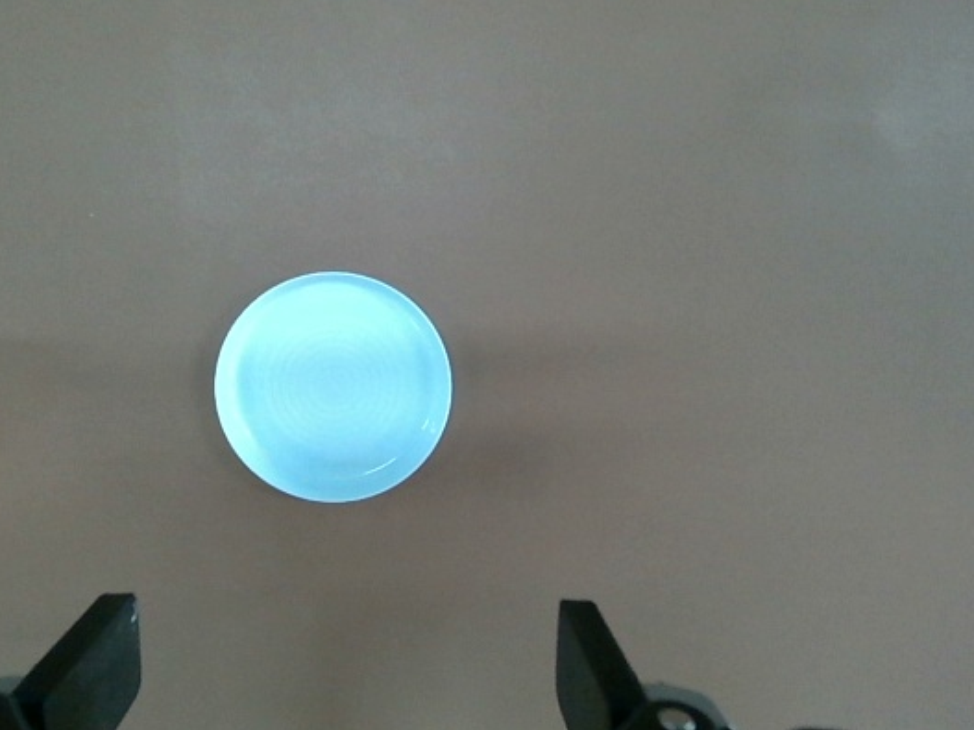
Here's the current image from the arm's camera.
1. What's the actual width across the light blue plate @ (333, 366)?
Roughly 18.4 cm
